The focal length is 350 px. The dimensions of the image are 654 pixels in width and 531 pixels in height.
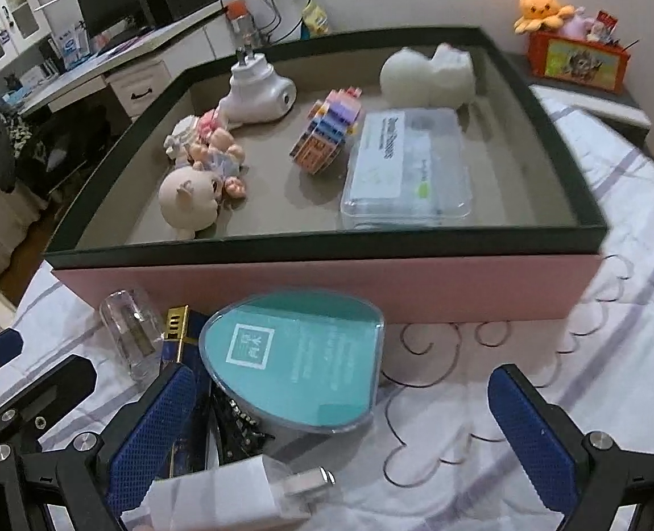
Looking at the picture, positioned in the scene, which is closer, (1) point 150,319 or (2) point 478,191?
(1) point 150,319

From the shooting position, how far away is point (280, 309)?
0.433 ft

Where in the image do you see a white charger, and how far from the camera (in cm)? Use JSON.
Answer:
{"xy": [233, 498], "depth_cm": 9.0}

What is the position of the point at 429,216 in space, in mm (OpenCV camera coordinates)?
(43, -21, 142)

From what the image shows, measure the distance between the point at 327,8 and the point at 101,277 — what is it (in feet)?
4.42

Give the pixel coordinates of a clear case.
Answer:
[406, 166]

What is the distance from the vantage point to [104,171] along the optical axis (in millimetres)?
208

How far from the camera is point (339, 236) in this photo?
0.374ft

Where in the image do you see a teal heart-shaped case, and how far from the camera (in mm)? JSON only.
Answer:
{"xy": [293, 368], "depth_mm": 118}

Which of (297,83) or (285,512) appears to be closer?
(285,512)

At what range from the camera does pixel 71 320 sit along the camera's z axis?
0.650 ft

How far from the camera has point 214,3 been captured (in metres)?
1.00

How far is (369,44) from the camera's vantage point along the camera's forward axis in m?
0.25

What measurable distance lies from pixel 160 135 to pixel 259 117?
9.0 centimetres

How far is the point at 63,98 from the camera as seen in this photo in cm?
107.2

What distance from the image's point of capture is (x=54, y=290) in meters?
0.22

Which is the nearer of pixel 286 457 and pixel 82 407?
pixel 286 457

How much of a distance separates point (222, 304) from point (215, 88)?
0.799 feet

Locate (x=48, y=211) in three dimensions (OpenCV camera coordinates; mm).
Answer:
(-1946, -377, 1857)

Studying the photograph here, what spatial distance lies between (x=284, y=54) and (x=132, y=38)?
130.6 cm
